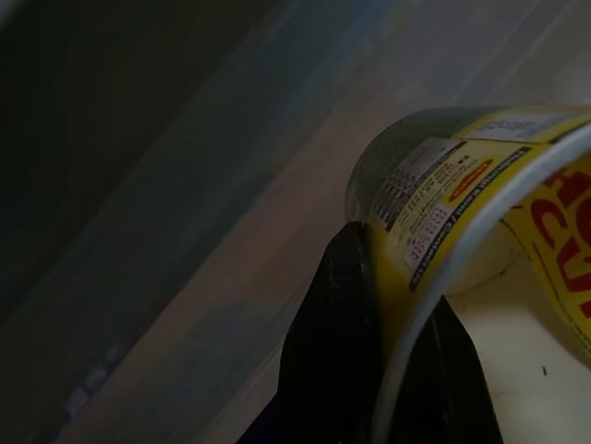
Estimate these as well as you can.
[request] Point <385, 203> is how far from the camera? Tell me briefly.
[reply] It's 8.0 centimeters away.
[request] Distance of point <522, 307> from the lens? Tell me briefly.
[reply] The depth is 13.5 centimeters.
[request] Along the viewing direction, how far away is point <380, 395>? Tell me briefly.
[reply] 6.4 centimeters.
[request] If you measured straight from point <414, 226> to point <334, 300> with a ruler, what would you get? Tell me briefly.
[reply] Around 1.6 centimeters, point to point.
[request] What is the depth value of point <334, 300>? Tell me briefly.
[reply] It's roughly 7.2 centimeters from the lens.
